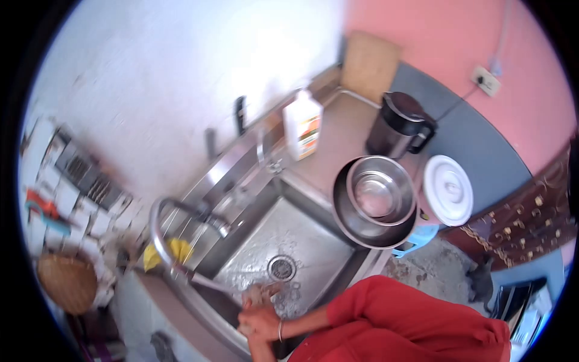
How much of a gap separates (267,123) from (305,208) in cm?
39.2

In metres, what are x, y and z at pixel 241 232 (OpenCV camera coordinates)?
(-0.248, 0.219, 0.721)

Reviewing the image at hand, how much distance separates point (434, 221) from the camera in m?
0.870

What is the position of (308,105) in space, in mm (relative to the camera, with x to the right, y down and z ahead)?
(19, -207, 486)

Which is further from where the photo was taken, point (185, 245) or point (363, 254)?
point (363, 254)

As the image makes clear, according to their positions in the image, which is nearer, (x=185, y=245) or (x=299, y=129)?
(x=185, y=245)

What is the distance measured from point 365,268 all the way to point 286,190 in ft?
1.511

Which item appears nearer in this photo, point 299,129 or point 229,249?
point 299,129

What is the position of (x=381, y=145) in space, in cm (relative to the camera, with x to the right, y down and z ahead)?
(30.8, -13.2, 65.7)

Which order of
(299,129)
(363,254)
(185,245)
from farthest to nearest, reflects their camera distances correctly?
1. (363,254)
2. (299,129)
3. (185,245)

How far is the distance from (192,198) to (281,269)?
1.497 ft

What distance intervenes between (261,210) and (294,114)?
1.363 ft

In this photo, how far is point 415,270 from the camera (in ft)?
4.146

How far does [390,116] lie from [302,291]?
2.391 feet

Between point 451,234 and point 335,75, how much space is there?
1.823 meters

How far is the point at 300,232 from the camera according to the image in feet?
2.532

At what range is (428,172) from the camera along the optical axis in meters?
0.681

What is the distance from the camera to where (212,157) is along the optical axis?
50.2 cm

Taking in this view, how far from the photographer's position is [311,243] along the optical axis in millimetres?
743

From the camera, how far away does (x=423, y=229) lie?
0.889 meters

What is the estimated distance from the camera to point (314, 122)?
54.3 centimetres

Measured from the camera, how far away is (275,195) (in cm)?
75.1

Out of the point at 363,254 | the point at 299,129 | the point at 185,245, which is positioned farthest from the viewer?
the point at 363,254
